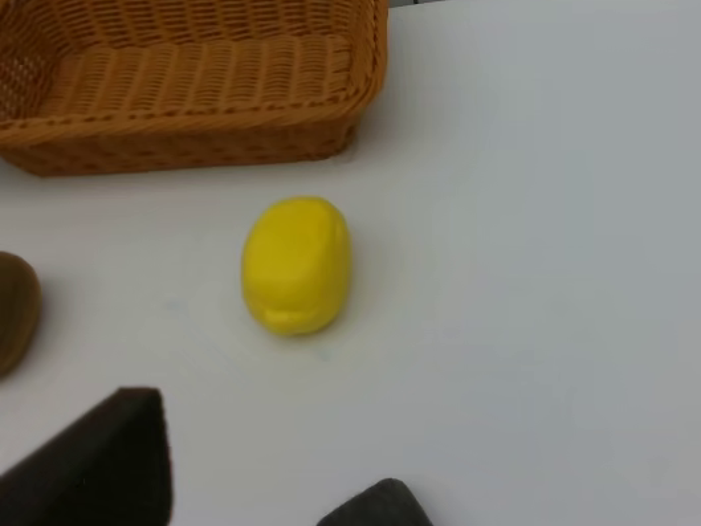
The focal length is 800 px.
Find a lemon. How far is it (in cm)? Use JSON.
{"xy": [296, 259], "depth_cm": 42.2}
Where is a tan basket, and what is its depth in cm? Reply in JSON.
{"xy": [233, 61], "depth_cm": 64.0}
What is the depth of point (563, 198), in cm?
51.3
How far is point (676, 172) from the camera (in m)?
0.52
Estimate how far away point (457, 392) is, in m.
0.42
